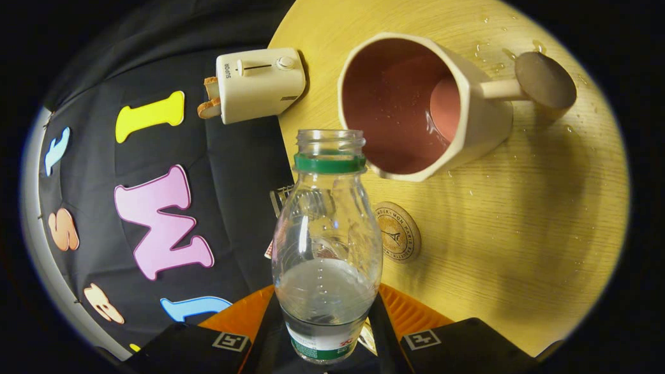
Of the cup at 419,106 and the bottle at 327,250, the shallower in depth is the bottle.
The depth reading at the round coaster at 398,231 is 26 centimeters.
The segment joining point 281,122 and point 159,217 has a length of 50 centimeters.
